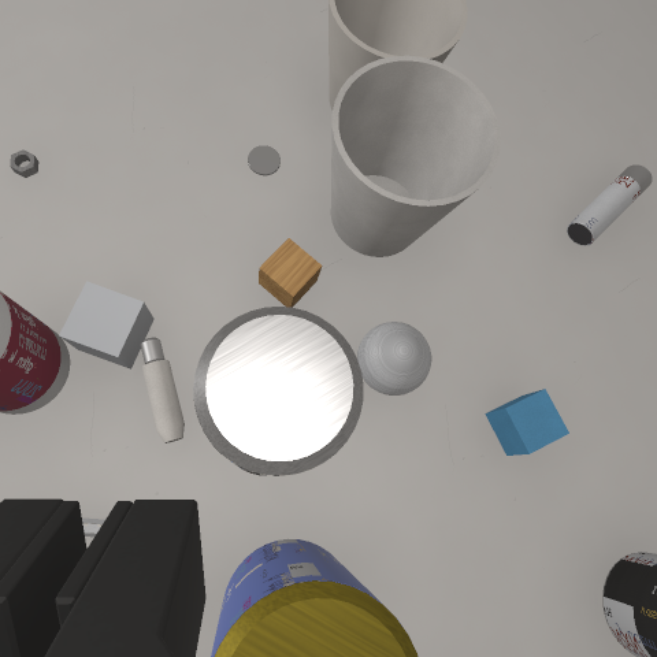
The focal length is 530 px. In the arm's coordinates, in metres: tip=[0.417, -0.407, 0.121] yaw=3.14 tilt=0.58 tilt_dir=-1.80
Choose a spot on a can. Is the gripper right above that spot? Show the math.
Can: pixel (278, 390)
Going straight down, the gripper lands at: (208, 497)
Gap right in the image ≈ 0.029 m
Gap up in the image ≈ 0.036 m
Image right, in the arm's axes = (cos(yaw), sin(yaw)) = (cos(3.14), sin(3.14)) = (-1.000, 0.002)
Image up, in the arm's axes = (-sin(yaw), cos(yaw)) = (-0.002, -1.000)
Move = gap right × image right + gap up × image up = 0.029 × (-1.000, 0.002) + 0.036 × (-0.002, -1.000) = (-0.029, -0.036) m
Goal = tip + move = (0.417, -0.407) + (-0.029, -0.036) = (0.388, -0.443) m
Length of the move = √((-0.029)² + (-0.036)²) = 0.046 m
Lined up (within 0.02 m)? 0.046 ≥ 0.02, so no
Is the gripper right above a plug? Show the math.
Plug: pixel (162, 392)
Going straight down, the gripper lands at: (208, 497)
Gap right in the image ≈ -0.025 m
Gap up in the image ≈ 0.053 m
Image right, in the arm's axes = (cos(yaw), sin(yaw)) = (cos(3.14), sin(3.14)) = (-1.000, 0.002)
Image up, in the arm's axes = (-sin(yaw), cos(yaw)) = (-0.002, -1.000)
Move = gap right × image right + gap up × image up = -0.025 × (-1.000, 0.002) + 0.053 × (-0.002, -1.000) = (0.025, -0.053) m
Goal = tip + move = (0.417, -0.407) + (0.025, -0.053) = (0.442, -0.460) m
Length of the move = √(0.025² + (-0.053)²) = 0.059 m
Lined up (within 0.02 m)? 0.059 ≥ 0.02, so no
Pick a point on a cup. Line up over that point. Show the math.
Cup: pixel (407, 151)
Going straight down, the gripper lands at: (208, 497)
Gap right in the image ≈ 0.107 m
Gap up in the image ≈ 0.194 m
Image right, in the arm's axes = (cos(yaw), sin(yaw)) = (cos(3.14), sin(3.14)) = (-1.000, 0.002)
Image up, in the arm's axes = (-sin(yaw), cos(yaw)) = (-0.002, -1.000)
Move = gap right × image right + gap up × image up = 0.107 × (-1.000, 0.002) + 0.194 × (-0.002, -1.000) = (-0.107, -0.194) m
Goal = tip + move = (0.417, -0.407) + (-0.107, -0.194) = (0.310, -0.601) m
Length of the move = √((-0.107)² + (-0.194)²) = 0.222 m
Already lined up (within 0.02 m)? 0.222 ≥ 0.02, so no
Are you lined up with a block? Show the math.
Block: pixel (107, 325)
Going straight down, the gripper lands at: (208, 497)
Gap right in the image ≈ -0.051 m
Gap up in the image ≈ 0.083 m
Image right, in the arm's axes = (cos(yaw), sin(yaw)) = (cos(3.14), sin(3.14)) = (-1.000, 0.002)
Image up, in the arm's axes = (-sin(yaw), cos(yaw)) = (-0.002, -1.000)
Move = gap right × image right + gap up × image up = -0.051 × (-1.000, 0.002) + 0.083 × (-0.002, -1.000) = (0.051, -0.083) m
Goal = tip + move = (0.417, -0.407) + (0.051, -0.083) = (0.468, -0.490) m
Length of the move = √(0.051² + (-0.083)²) = 0.097 m
Lined up (within 0.02 m)? 0.097 ≥ 0.02, so no
